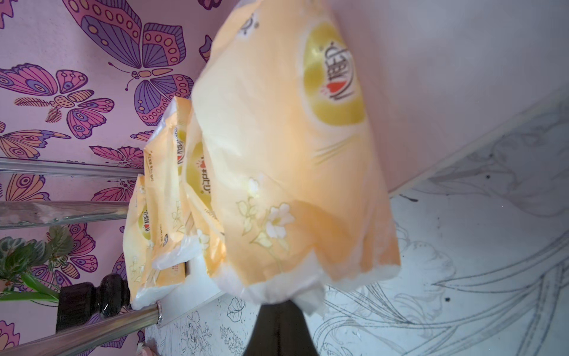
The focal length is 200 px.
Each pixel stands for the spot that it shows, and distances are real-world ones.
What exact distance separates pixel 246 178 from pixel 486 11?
3.96 inches

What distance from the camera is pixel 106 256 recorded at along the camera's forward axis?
651mm

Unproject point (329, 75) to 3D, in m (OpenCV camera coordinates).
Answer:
(0.019, -0.035, 0.076)

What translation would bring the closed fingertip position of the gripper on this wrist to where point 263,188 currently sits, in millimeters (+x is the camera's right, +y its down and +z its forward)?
(-7, -45, -13)

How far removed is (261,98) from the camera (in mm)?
84

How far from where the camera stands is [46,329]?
0.522 m

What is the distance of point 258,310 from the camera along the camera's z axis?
0.237 m

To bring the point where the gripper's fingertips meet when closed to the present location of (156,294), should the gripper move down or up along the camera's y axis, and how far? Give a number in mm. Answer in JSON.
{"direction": "down", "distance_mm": 75}

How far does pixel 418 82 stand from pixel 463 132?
0.025 m

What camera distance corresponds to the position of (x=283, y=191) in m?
0.078

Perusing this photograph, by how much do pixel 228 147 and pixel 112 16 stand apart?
41.8 centimetres

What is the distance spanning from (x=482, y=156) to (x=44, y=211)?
0.474 meters

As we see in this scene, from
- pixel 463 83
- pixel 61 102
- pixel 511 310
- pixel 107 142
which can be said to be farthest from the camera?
pixel 107 142

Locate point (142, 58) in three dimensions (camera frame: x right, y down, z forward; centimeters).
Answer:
(-27.7, -21.7, 40.2)

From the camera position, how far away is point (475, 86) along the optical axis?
6.8cm

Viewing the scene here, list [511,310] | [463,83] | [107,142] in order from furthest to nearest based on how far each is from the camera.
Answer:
[107,142] → [511,310] → [463,83]

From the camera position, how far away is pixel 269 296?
2.97 inches

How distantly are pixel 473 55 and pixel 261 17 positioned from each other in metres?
0.080

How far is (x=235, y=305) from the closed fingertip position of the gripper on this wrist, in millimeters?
217

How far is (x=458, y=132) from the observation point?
0.071 metres

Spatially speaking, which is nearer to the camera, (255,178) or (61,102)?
(255,178)

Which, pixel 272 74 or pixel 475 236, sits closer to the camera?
pixel 272 74

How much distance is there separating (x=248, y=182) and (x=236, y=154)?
14mm

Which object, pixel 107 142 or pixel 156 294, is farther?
pixel 107 142

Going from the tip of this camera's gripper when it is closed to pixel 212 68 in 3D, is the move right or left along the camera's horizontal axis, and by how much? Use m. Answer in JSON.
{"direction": "left", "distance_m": 0.033}

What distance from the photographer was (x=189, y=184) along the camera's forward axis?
13.4 centimetres

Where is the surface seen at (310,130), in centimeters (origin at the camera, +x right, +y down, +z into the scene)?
(1.2, -1.6, 7.6)
